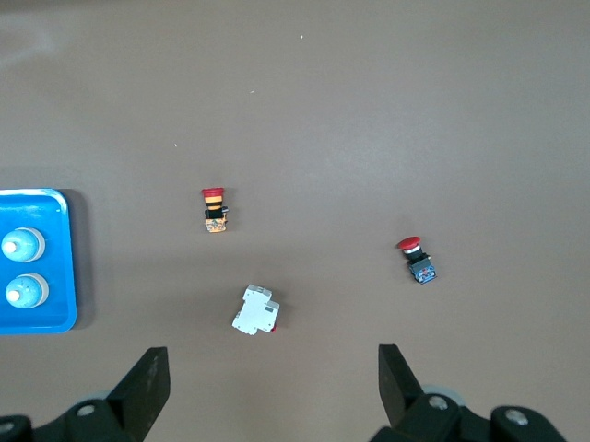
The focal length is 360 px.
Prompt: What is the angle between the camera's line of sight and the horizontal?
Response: 85°

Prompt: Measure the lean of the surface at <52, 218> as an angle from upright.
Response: 89°

